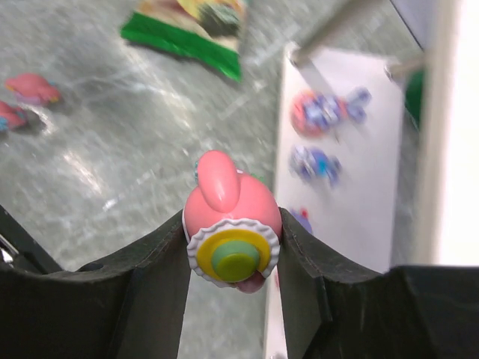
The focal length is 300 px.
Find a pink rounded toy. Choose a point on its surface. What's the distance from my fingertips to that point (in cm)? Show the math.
Where the fingertips would meet: pixel (234, 214), depth ≈ 14.9 cm
Pink rounded toy: pixel (232, 216), depth ≈ 10.6 cm
Ahead = object depth − fingertip depth = 10.6 − 14.9 = -4.3 cm
Right of the fingertips ≈ 0.1 cm
Down from the fingertips ≈ -0.5 cm
Total distance = √(ahead² + right² + down²) = √((-4.3)² + 0.1² + (-0.5)²) = 4.3 cm
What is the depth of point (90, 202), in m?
0.444
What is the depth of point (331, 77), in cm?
43.8
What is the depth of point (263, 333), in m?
0.506
